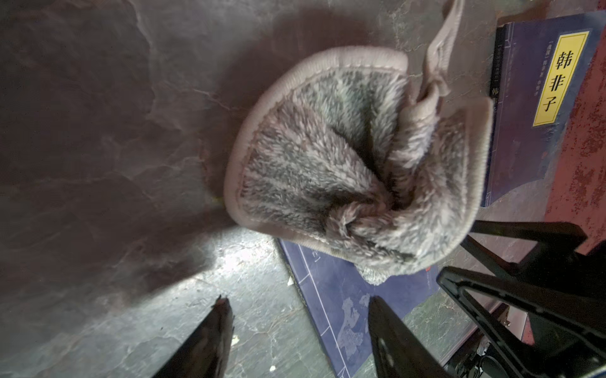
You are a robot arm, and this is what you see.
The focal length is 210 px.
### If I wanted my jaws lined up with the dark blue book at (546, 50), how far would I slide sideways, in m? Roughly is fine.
right: 0.27

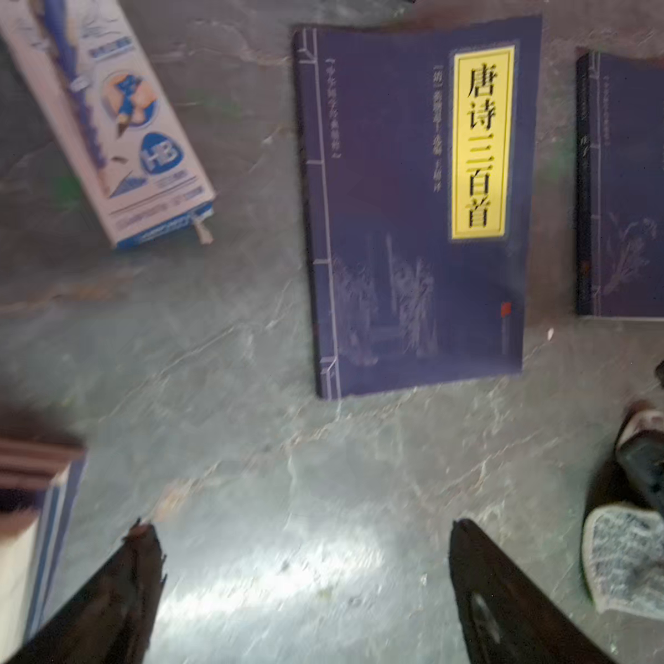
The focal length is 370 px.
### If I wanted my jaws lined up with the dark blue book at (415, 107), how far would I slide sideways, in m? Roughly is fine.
right: 0.06

